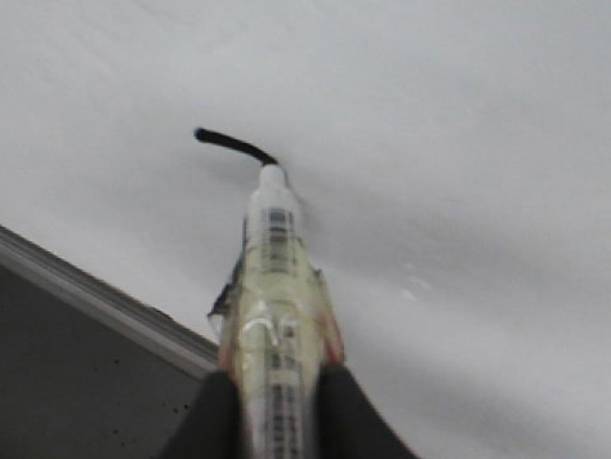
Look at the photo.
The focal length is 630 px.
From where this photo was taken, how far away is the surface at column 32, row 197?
Maybe 216 mm.
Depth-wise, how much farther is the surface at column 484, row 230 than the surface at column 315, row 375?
Something like 40 mm.
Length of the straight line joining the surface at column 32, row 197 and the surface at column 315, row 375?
My estimate is 148 mm.
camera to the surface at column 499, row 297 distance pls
The camera is 157 mm from the surface at column 499, row 297.
